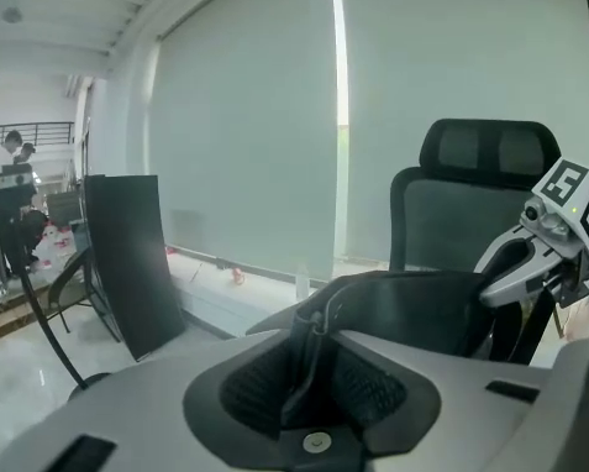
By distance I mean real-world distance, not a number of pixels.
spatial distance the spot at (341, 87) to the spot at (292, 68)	300mm
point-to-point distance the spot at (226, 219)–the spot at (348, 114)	909mm
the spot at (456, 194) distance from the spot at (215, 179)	1232mm
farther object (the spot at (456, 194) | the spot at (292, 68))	the spot at (292, 68)
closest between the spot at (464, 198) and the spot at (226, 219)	the spot at (464, 198)
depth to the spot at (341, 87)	706mm
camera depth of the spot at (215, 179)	1143mm
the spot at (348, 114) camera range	726mm
